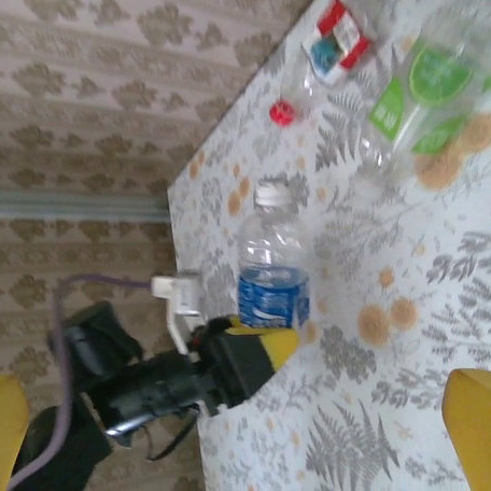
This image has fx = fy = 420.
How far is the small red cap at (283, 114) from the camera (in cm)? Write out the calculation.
True span ≈ 3.2 cm
Edge pixels: (273, 104), (291, 122)
Apparent span = √((291 − 273)² + (122 − 104)²) = 25 px
Depth = focal length × true span ÷ apparent span = 420 × 3.2 ÷ 25 = 53.8 cm
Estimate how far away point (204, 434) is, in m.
0.785
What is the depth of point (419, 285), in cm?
38.4
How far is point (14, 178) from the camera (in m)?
0.801
